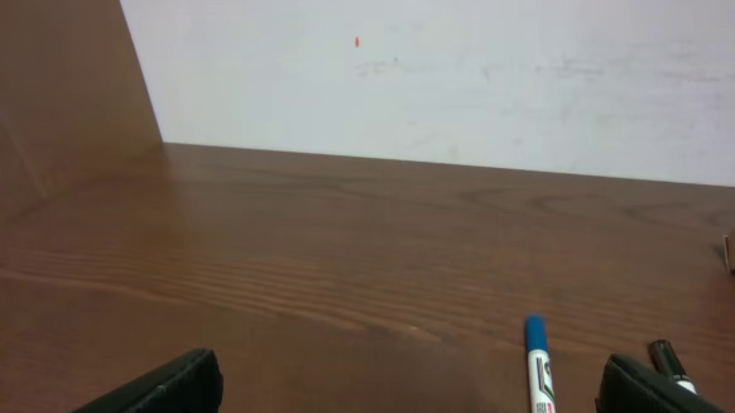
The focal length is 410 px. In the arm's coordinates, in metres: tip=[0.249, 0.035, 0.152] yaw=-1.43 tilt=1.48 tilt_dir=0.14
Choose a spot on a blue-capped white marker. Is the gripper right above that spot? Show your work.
Blue-capped white marker: at (541, 387)
Spot straight below the gripper: below the picture
Offset right in the picture ~ 0.090 m
Offset up in the picture ~ 0.112 m
Picture right, in the arm's axes = (cos(yaw), sin(yaw)) = (cos(-1.43), sin(-1.43)) = (0.140, -0.990)
Picture up, in the arm's axes = (-sin(yaw), cos(yaw)) = (0.990, 0.140)
Move = offset right * picture right + offset up * picture up = 0.090 * (0.140, -0.990) + 0.112 * (0.990, 0.140) = (0.123, -0.073) m
New position = tip + move = (0.249, 0.035) + (0.123, -0.073) = (0.372, -0.038) m
Distance to move = sqrt(0.123**2 + (-0.073)**2) = 0.143 m
Lined up (within 0.02 m)? 0.143 >= 0.02, so no
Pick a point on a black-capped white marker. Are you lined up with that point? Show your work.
Black-capped white marker: at (668, 364)
Spot straight below the gripper: below the picture
Offset right in the picture ~ 0.189 m
Offset up in the picture ~ 0.136 m
Picture right, in the arm's axes = (cos(yaw), sin(yaw)) = (cos(-1.43), sin(-1.43)) = (0.140, -0.990)
Picture up, in the arm's axes = (-sin(yaw), cos(yaw)) = (0.990, 0.140)
Move = offset right * picture right + offset up * picture up = 0.189 * (0.140, -0.990) + 0.136 * (0.990, 0.140) = (0.161, -0.168) m
New position = tip + move = (0.249, 0.035) + (0.161, -0.168) = (0.410, -0.133) m
Distance to move = sqrt(0.161**2 + (-0.168)**2) = 0.233 m
Lined up (within 0.02 m)? 0.233 >= 0.02, so no
